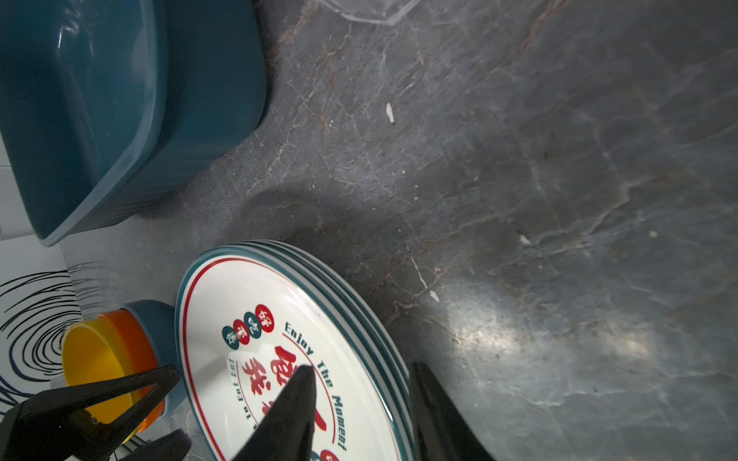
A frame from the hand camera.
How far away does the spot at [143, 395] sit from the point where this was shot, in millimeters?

Approx. 214 mm.

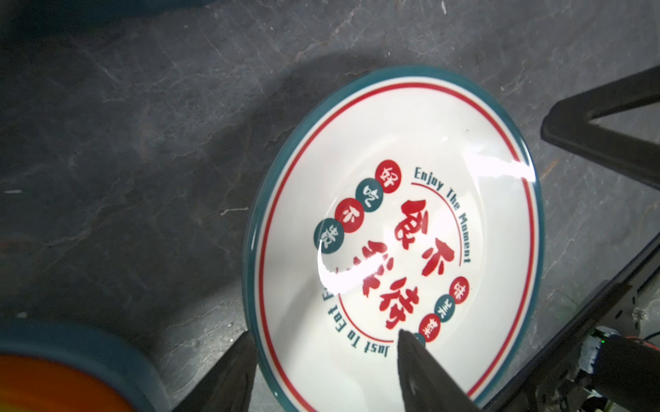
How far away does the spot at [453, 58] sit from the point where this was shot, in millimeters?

Approx. 180 mm.

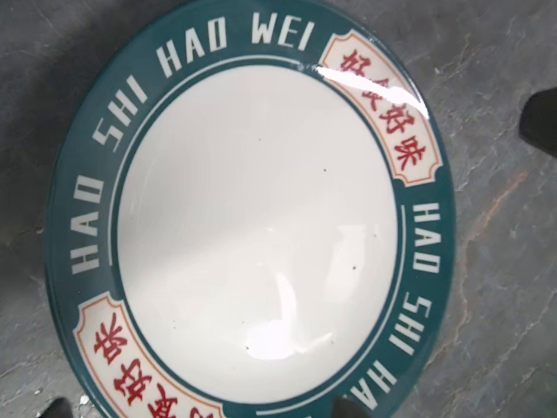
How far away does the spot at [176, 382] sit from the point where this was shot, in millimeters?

Approx. 168 mm.

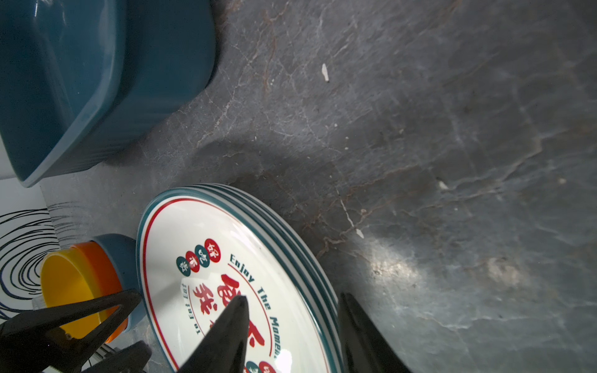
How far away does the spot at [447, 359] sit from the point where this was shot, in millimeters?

Approx. 113 mm.

